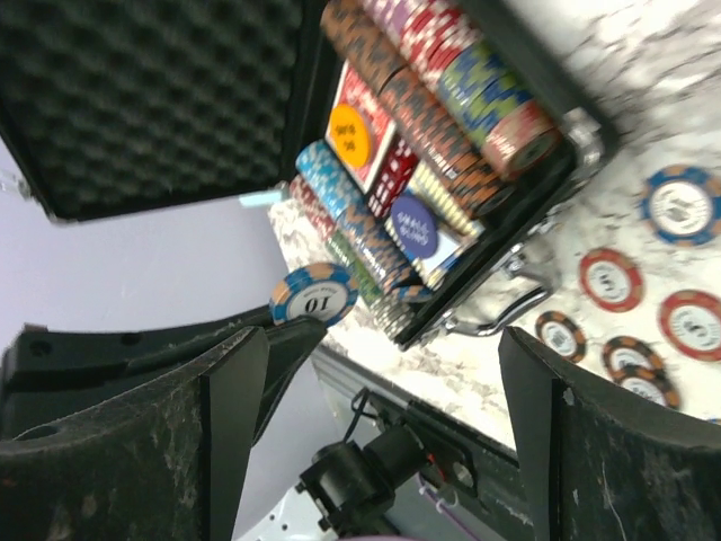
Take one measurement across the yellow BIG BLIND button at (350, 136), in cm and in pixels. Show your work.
Actual span ~ 4.7 cm
Edge pixels: (341, 105), (360, 166)
Apparent span = sqrt((360 - 341)**2 + (166 - 105)**2) = 64 px
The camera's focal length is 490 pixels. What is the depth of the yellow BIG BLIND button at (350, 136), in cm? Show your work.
Distance = focal length * actual span / apparent span = 490 * 4.7 / 64 = 36.0 cm
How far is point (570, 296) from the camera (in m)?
0.313
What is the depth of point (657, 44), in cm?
21.0
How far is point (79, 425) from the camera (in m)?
0.076
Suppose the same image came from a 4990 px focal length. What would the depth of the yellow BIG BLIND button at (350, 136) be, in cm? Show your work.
Distance = focal length * actual span / apparent span = 4990 * 4.7 / 64 = 366.5 cm
